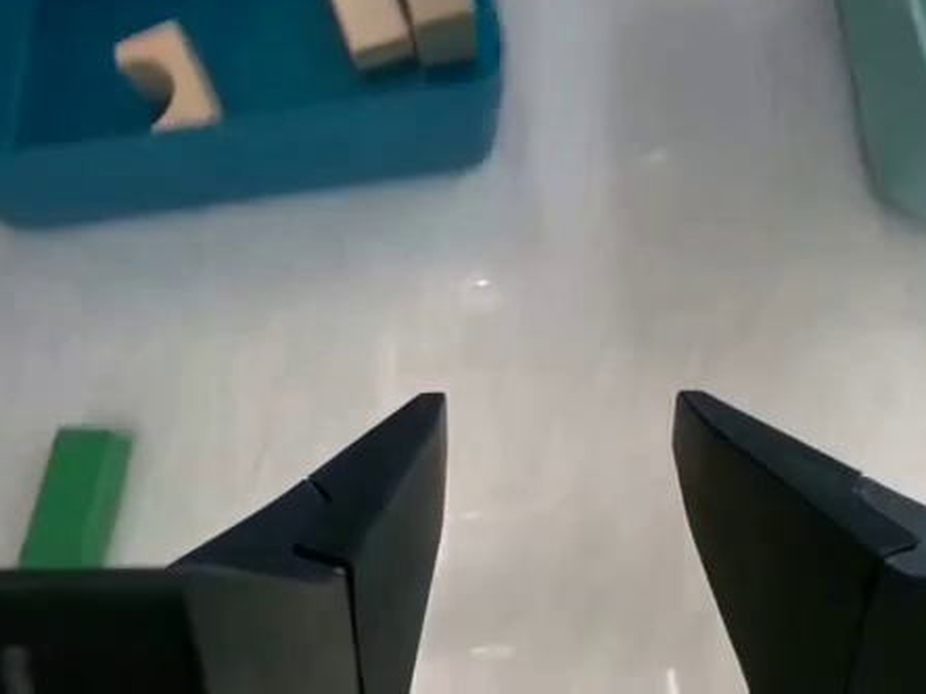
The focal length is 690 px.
**Question:** Measuring distance in pixels from the image's bottom edge, which of the pale tan block at pixel 161,65 or the green block at pixel 72,523 is closer?
(a) the pale tan block (b) the green block
**Answer:** b

**Question:** Say the pale tan block at pixel 161,65 is blown rightward. Does it drift toward the middle or the edge of the image?
(a) the middle (b) the edge
**Answer:** a

**Question:** On which side of the pale tan block at pixel 161,65, left or right as the camera sees it, should a brace go so it doesn't tip when the gripper pulls it sideways?
(a) right (b) left
**Answer:** a

